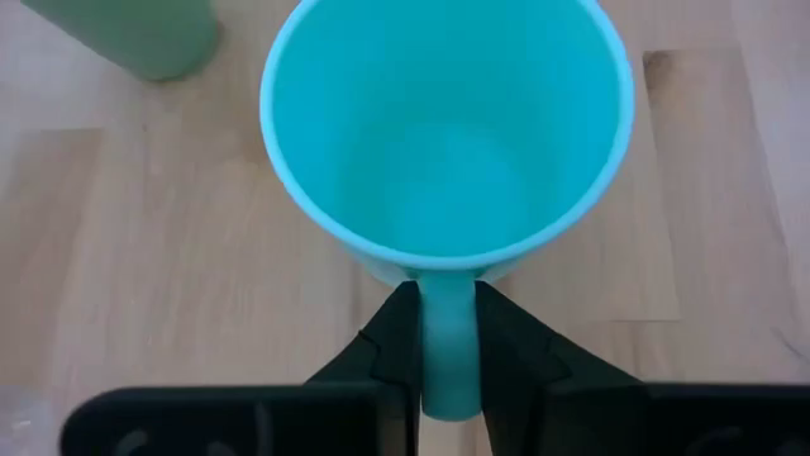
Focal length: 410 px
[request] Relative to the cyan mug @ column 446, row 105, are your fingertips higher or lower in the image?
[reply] The fingertips are lower in the image.
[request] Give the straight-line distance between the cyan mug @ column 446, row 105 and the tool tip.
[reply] The distance from the fingertips to the cyan mug @ column 446, row 105 is 7.4 centimeters.
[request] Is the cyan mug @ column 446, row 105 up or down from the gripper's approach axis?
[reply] For pointing at the cyan mug @ column 446, row 105, the required vertical shift in the tool frame is up.
